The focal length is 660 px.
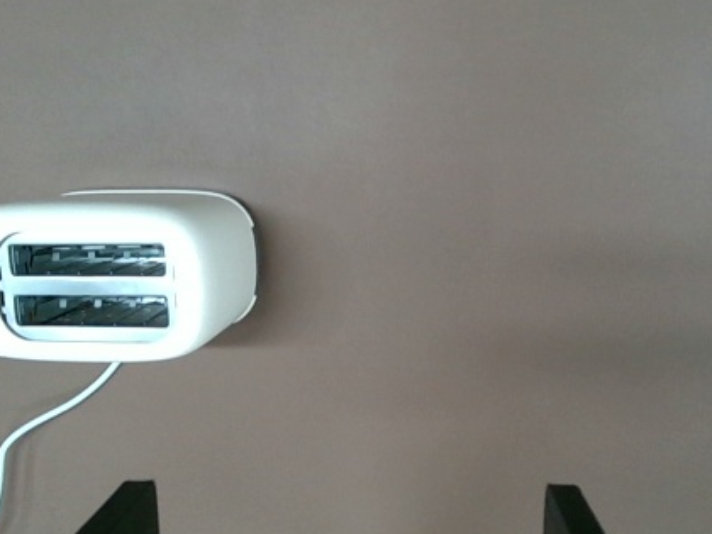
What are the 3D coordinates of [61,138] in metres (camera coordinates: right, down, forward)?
(-0.300, -0.132, 0.687)

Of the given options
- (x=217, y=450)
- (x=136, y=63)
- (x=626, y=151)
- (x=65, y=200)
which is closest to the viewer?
(x=65, y=200)

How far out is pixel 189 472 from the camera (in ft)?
2.39

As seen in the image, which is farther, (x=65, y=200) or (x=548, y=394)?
(x=548, y=394)

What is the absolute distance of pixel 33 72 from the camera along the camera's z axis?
679mm

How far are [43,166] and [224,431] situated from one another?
13.18 inches

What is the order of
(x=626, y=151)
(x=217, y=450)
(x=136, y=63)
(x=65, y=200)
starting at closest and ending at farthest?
1. (x=65, y=200)
2. (x=626, y=151)
3. (x=136, y=63)
4. (x=217, y=450)

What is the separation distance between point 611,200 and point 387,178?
22.1 cm

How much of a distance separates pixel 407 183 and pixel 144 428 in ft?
1.28

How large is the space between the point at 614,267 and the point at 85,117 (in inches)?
21.81

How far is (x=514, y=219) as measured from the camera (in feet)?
2.12

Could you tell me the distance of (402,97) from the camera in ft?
2.10

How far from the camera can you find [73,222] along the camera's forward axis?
54.0 centimetres

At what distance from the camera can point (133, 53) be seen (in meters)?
0.67

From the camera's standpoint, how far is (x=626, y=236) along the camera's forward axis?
636 millimetres

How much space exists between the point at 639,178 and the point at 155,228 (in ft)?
1.48

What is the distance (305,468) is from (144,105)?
1.357ft

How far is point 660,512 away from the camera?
676 mm

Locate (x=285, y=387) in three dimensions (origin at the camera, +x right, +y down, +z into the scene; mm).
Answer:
(-74, 128, 701)

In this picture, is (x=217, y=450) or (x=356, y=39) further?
(x=217, y=450)

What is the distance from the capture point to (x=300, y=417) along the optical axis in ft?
2.31

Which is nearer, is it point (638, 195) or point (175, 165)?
point (638, 195)

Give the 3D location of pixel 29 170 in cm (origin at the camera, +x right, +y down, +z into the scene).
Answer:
(-33.6, -10.0, 69.6)
